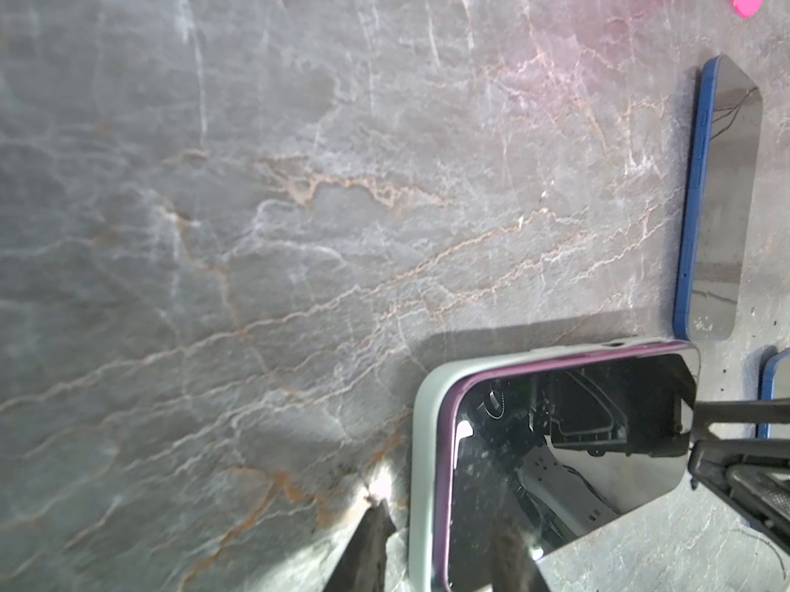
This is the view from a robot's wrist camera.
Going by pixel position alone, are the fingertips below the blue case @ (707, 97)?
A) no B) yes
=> B
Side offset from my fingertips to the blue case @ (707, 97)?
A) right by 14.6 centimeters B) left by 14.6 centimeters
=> A
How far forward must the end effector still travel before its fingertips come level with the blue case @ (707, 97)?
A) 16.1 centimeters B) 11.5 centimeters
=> A
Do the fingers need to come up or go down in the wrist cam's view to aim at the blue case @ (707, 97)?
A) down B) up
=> B
